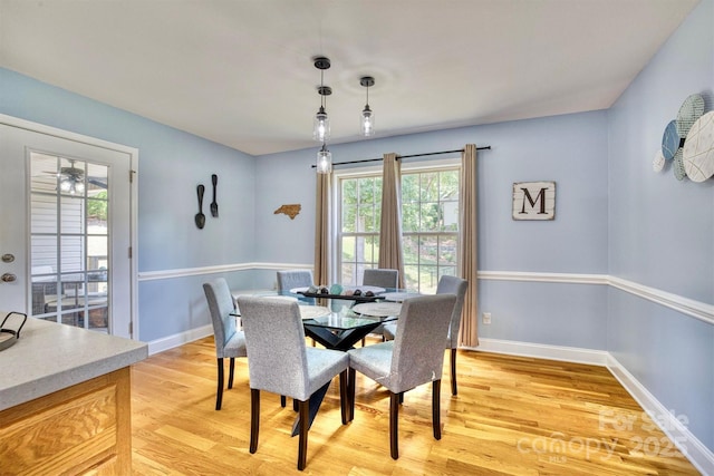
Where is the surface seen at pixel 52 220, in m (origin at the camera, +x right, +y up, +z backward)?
(-2.42, 0.14, -2.65)

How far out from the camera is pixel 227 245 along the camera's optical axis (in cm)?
436

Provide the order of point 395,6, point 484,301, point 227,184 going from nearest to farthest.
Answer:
point 395,6 < point 484,301 < point 227,184

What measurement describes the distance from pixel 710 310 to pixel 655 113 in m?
1.35

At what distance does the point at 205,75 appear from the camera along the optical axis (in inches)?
97.7

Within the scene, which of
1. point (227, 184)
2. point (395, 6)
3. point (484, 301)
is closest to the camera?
point (395, 6)

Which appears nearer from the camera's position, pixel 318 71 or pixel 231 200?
pixel 318 71

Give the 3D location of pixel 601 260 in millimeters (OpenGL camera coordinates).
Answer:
(2320, -211, -3150)

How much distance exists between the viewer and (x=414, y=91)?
277cm

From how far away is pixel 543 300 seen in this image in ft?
11.0

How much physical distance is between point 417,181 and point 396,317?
224 centimetres

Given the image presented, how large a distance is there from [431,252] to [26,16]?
3.63 metres

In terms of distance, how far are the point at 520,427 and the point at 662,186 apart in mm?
1785

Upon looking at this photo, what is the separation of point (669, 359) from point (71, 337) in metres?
3.00

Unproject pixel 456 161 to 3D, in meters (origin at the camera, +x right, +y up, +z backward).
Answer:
(1.10, 0.85, -3.65)

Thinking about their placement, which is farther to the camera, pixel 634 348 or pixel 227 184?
pixel 227 184

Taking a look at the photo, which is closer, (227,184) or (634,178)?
(634,178)

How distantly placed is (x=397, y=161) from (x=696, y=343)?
288cm

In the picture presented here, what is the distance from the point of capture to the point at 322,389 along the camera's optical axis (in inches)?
88.7

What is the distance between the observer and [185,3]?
174cm

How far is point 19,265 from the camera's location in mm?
2447

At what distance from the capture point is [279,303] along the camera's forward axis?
1683 mm

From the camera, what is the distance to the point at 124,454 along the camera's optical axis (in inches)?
35.9
